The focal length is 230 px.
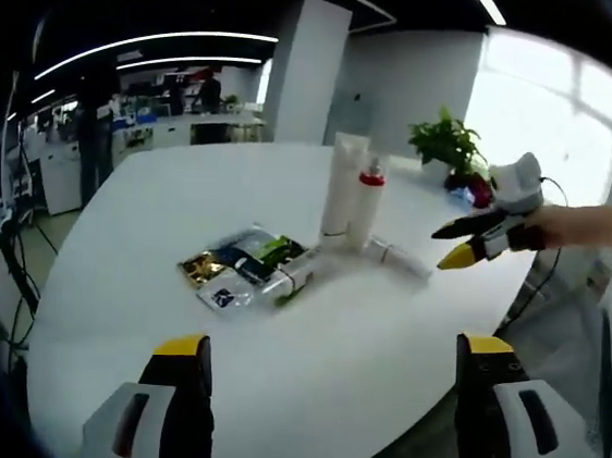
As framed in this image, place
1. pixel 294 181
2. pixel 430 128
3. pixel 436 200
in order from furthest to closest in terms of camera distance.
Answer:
pixel 430 128, pixel 436 200, pixel 294 181

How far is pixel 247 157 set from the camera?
2.709 feet

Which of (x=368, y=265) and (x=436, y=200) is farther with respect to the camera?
(x=436, y=200)

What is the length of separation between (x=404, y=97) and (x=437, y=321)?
286.3cm

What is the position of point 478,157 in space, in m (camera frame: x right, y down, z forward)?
(0.810, -0.359, 0.836)

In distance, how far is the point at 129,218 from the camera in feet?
1.215

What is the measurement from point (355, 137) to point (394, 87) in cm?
286.0

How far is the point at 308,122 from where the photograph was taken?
270.8 cm

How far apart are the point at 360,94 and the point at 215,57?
12.666 ft

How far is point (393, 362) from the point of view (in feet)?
0.677

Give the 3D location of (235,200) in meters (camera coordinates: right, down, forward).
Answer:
(-0.154, -0.062, 0.488)

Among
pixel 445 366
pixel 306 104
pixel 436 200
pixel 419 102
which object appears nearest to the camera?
pixel 445 366

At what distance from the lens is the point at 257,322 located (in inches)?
9.35

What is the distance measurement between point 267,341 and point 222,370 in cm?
5.9

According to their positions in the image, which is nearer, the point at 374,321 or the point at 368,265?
the point at 374,321

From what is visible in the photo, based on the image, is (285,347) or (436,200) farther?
(436,200)

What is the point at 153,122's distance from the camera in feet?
6.261

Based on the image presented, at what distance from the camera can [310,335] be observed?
232 millimetres

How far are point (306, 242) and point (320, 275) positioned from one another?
0.280 ft

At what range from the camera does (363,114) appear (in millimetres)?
2873

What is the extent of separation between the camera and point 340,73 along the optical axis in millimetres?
3054

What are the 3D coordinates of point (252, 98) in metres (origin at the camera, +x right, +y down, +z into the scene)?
(-1.418, -3.287, 5.051)

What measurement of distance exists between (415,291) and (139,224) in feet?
1.631
